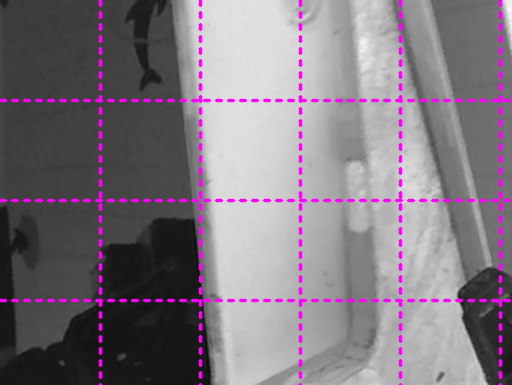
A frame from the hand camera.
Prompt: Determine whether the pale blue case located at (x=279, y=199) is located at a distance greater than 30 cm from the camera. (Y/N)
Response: N

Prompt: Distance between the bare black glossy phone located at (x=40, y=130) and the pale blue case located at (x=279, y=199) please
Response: 8.6 cm

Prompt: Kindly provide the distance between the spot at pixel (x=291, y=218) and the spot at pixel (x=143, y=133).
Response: 6.7 cm

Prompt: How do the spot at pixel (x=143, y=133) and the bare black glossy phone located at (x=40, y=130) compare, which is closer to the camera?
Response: the bare black glossy phone located at (x=40, y=130)

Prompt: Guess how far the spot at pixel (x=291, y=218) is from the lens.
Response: 20.1 cm

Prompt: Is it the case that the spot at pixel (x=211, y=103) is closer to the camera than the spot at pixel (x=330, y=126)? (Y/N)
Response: Y

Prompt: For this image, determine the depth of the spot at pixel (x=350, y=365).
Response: 21.8 cm

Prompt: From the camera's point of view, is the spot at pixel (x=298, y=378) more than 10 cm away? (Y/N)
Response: Y

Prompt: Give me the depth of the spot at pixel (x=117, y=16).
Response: 14.2 cm

